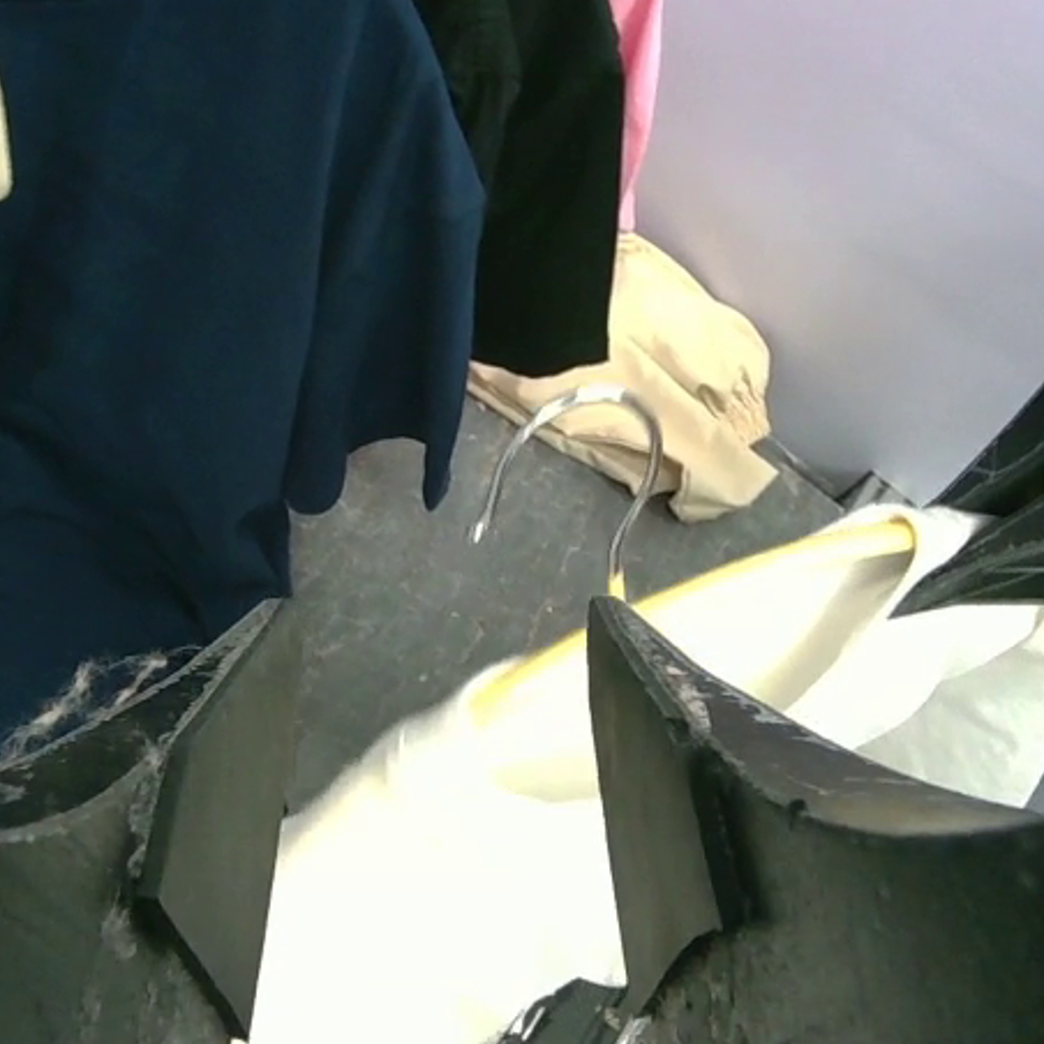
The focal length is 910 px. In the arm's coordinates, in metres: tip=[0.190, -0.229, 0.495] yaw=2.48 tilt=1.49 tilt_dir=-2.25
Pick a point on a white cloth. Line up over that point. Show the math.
White cloth: at (444, 885)
Where the gripper would land: (344, 817)
Error right in the picture ~ 0.030 m
Error up in the picture ~ -0.014 m
Picture right, in the arm's axes = (cos(yaw), sin(yaw)) = (cos(2.48), sin(2.48)) = (-0.789, 0.614)
Picture up, in the arm's axes = (-sin(yaw), cos(yaw)) = (-0.614, -0.789)
Move = error right * picture right + error up * picture up = 0.030 * (-0.789, 0.614) + (-0.014) * (-0.614, -0.789) = (-0.015, 0.029) m
Target = tip + move = (0.190, -0.229) + (-0.015, 0.029) = (0.175, -0.200) m
Length of the move = sqrt((-0.015)**2 + 0.029**2) = 0.033 m
Lined up to begin with (within 0.02 m)? 0.033 >= 0.02, so no
